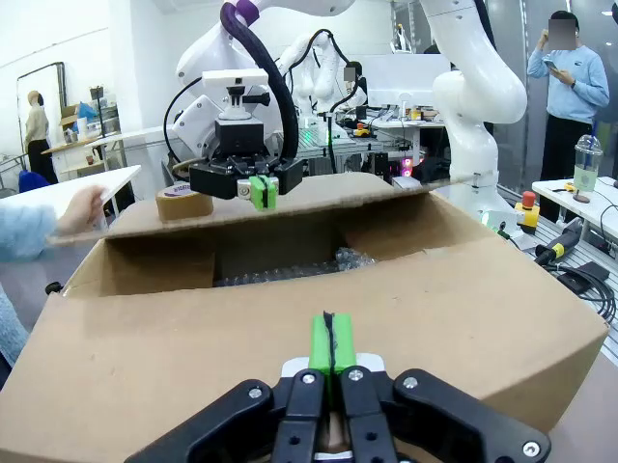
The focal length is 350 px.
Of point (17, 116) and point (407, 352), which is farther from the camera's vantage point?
point (17, 116)

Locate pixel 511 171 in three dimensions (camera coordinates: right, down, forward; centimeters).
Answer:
(231.7, -73.5, 345.5)

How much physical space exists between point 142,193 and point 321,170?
6.955 ft

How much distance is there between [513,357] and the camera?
0.146 m

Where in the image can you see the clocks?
(291,269)

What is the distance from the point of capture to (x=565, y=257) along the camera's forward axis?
668 millimetres

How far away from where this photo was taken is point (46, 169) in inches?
131.00

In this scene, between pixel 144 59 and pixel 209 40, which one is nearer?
pixel 209 40

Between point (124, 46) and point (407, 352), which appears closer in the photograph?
point (407, 352)

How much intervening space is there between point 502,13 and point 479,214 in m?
3.458

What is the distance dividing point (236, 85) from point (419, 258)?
0.279m

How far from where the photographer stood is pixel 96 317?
0.636 feet

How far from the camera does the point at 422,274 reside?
0.725 feet

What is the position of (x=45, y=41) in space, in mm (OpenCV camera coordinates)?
(-4061, -3018, 3689)

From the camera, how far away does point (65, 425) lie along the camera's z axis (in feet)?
0.380

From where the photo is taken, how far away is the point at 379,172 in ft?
7.756

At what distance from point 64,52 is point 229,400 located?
19.753 feet

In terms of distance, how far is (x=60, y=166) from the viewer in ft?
10.997
